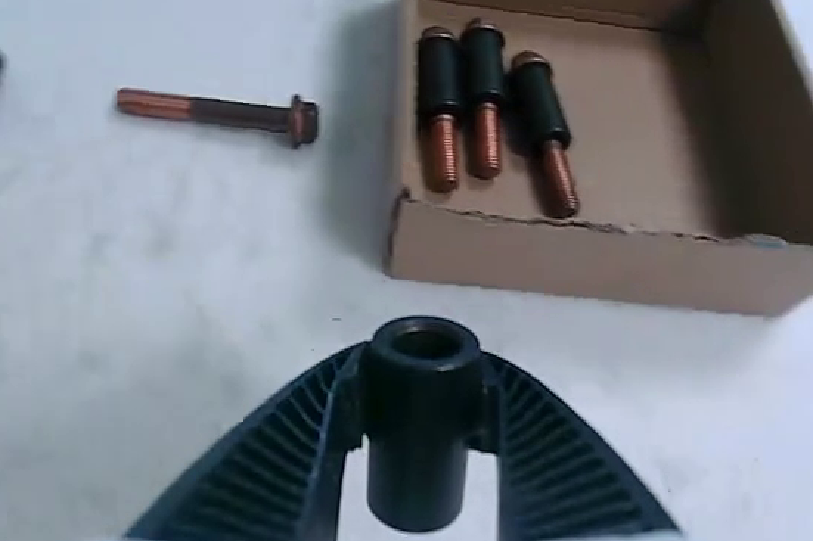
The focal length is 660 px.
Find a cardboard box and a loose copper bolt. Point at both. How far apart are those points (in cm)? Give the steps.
Cardboard box: pixel (610, 257), depth: about 21.2 cm
Loose copper bolt: pixel (217, 111), depth: about 24.6 cm
Gap across the image: about 14.7 cm
Depth gap = 24.6 - 21.2 = 3.4 cm
Total distance = sqrt(gap across the image^2 + depth gap^2) = sqrt(14.7^2 + 3.4^2) = 15.1 cm
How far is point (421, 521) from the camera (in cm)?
13.0
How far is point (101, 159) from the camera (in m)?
0.239
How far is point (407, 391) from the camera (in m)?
0.118
